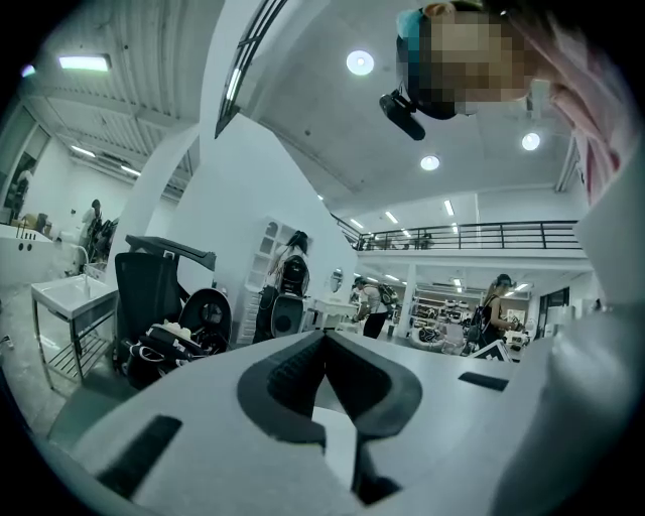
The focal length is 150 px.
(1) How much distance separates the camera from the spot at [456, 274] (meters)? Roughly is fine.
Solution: roughly 4.27 meters
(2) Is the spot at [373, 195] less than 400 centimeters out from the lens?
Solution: no
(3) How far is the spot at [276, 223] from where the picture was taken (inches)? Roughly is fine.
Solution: roughly 93 inches
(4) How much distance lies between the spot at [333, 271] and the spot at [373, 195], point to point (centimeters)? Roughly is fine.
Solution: roughly 478 centimeters
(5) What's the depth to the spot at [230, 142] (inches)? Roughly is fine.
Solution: roughly 78 inches
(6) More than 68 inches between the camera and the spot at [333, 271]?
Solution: yes
